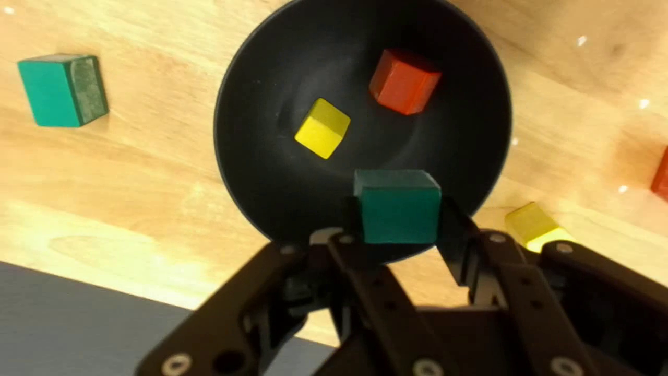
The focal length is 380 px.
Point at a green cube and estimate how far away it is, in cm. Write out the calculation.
Pixel: (401, 216)
Edge pixels: (359, 205), (439, 209)
Size in pixels = √((439 - 359)² + (209 - 205)²) = 80 px
Real size ≈ 3.3 cm
Depth = focal length × real size / size in pixels = 380 × 3.3 / 80 = 15.7 cm
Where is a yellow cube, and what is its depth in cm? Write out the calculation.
Pixel: (323, 128)
Edge pixels: (309, 149), (337, 108)
Size in pixels = √((337 - 309)² + (149 - 108)²) = 50 px
Real size ≈ 3.5 cm
Depth = focal length × real size / size in pixels = 380 × 3.5 / 50 = 26.6 cm
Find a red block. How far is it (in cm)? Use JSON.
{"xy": [404, 82], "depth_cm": 22.8}
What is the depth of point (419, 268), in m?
0.345
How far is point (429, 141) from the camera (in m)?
0.277
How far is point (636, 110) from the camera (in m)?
0.281
